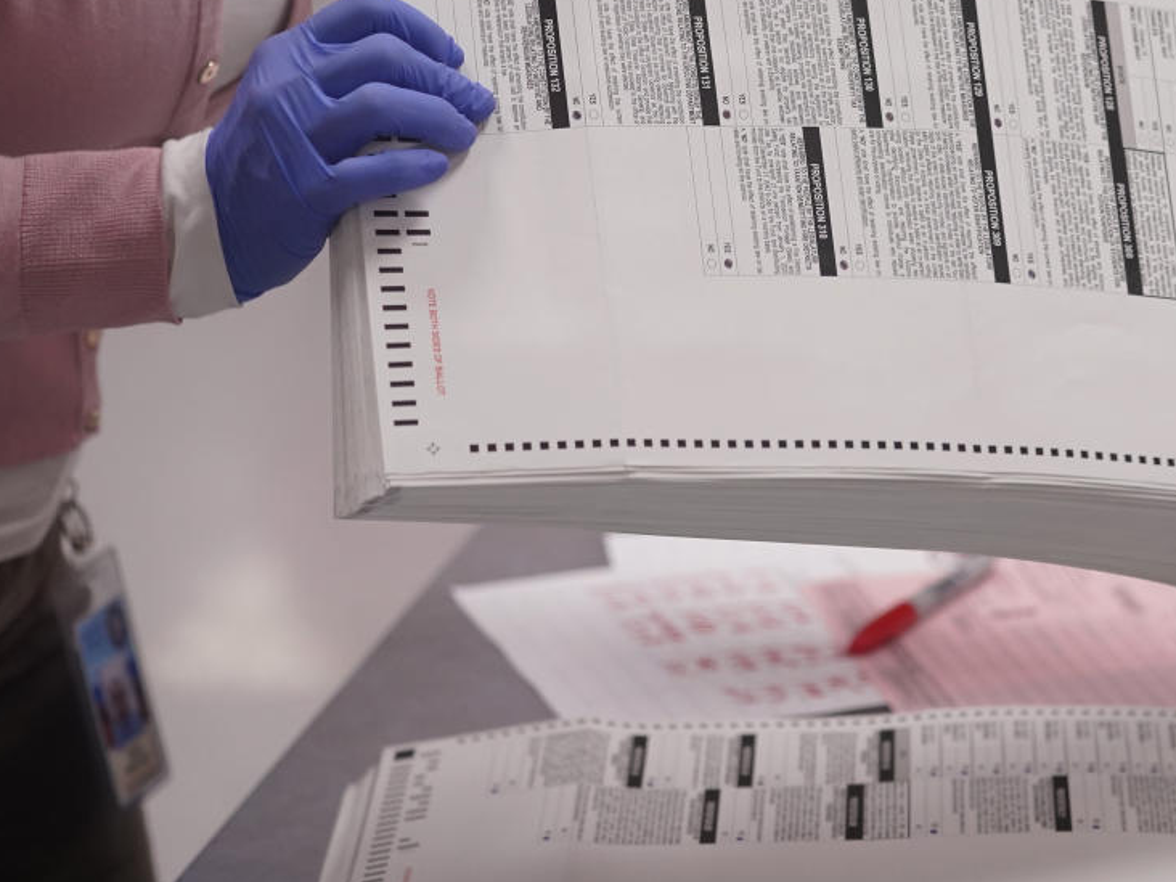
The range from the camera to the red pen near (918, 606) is 1.57 meters.
